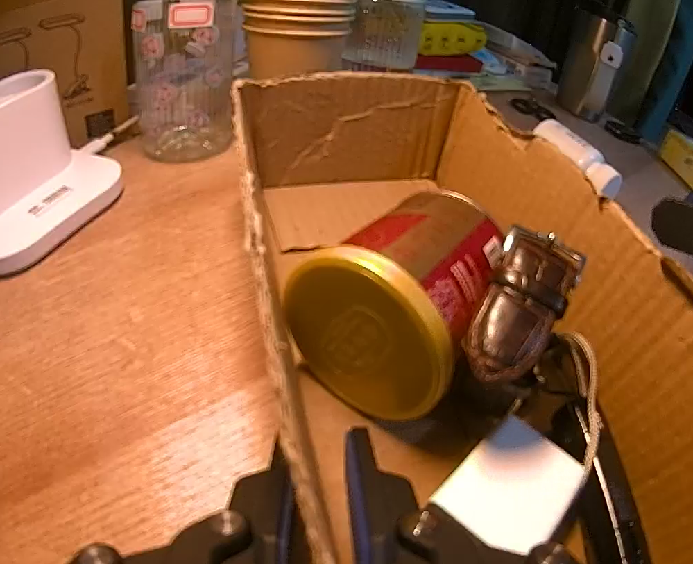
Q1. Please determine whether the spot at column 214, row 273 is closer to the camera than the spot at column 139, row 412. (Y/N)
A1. N.

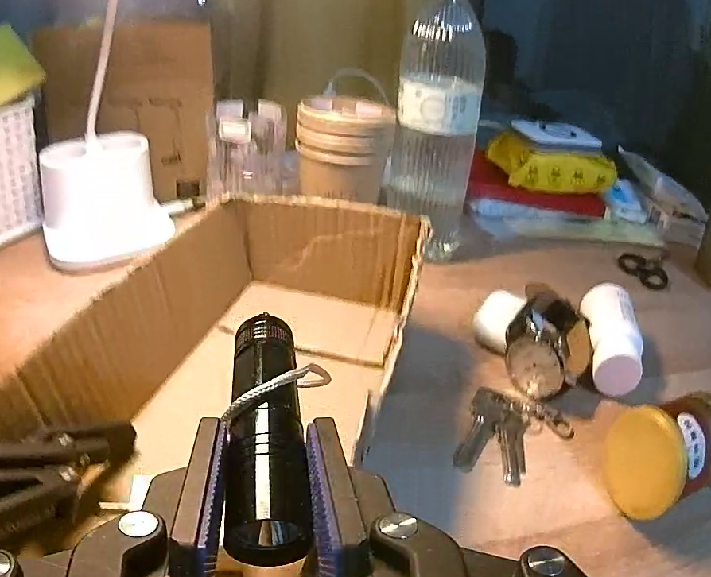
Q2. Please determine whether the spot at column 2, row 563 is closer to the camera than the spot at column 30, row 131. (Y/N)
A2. Y.

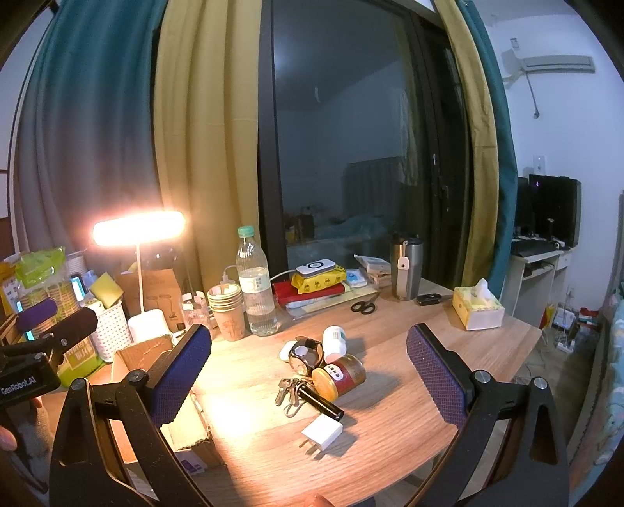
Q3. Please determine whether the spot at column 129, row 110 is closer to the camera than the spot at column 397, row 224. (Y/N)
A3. Y.

